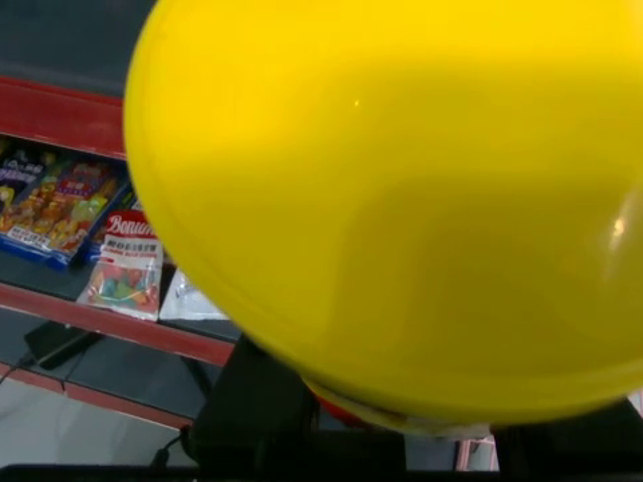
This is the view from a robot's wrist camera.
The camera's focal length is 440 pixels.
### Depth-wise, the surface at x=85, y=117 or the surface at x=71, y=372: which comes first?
the surface at x=85, y=117

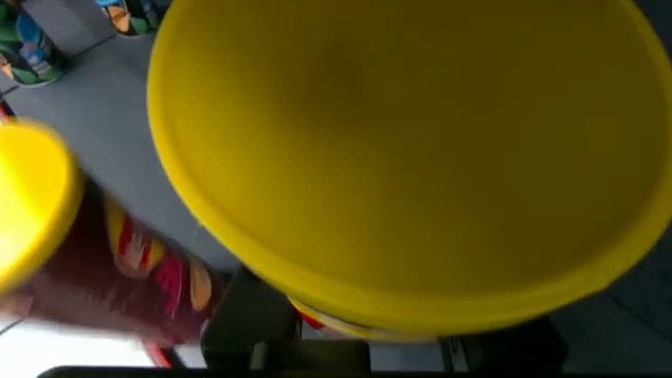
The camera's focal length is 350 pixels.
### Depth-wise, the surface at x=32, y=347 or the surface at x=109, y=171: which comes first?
the surface at x=32, y=347

